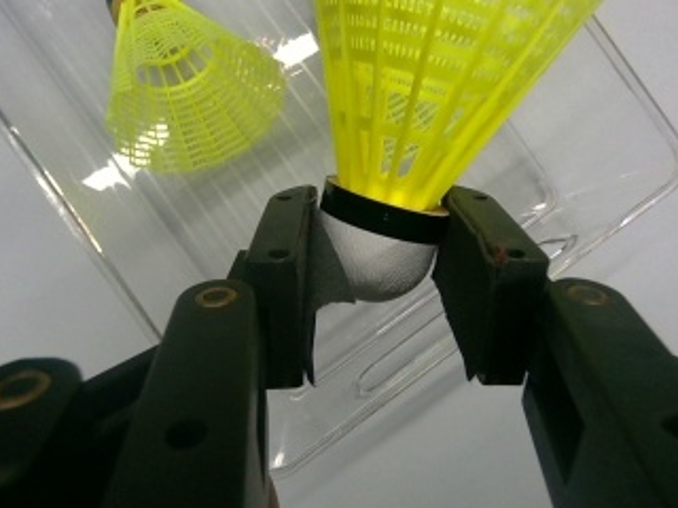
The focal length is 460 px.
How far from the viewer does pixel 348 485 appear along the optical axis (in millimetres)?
202

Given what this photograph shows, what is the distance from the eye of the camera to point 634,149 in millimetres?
207

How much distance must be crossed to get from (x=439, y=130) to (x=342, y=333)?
12.9 centimetres

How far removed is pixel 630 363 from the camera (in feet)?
0.197

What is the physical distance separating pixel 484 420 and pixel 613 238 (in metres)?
0.102

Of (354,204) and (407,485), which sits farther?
(407,485)

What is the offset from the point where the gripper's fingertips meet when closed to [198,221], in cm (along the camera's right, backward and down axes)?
(-6.9, -9.4, -1.0)

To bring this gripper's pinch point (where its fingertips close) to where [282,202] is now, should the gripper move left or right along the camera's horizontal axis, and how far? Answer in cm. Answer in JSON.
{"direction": "left", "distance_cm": 2.1}

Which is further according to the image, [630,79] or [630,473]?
[630,79]

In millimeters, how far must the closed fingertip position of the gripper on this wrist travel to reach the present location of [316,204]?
16

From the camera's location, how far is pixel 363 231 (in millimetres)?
97

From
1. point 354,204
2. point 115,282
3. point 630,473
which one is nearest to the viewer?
point 630,473

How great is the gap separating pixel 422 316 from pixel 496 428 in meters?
0.061

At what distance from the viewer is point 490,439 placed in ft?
0.670

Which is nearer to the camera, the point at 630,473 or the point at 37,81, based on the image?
the point at 630,473

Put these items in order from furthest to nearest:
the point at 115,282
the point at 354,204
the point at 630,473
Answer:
the point at 115,282 → the point at 354,204 → the point at 630,473

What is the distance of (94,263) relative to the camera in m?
0.201

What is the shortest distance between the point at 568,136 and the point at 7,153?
0.811ft

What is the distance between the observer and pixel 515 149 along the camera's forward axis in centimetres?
20.5

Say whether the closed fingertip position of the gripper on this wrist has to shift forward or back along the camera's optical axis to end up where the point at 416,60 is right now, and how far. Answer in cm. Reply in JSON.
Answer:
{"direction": "back", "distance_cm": 2.3}

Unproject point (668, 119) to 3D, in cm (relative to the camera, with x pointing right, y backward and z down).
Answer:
(15.3, -20.7, -6.3)

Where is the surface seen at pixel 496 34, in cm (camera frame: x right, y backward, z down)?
(2.8, -8.1, -3.9)

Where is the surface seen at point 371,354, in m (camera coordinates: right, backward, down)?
(0.015, -0.203, 0.044)

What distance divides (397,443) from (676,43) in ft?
0.739

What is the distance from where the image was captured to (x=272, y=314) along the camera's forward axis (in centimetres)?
8.1

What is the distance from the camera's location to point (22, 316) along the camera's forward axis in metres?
0.199
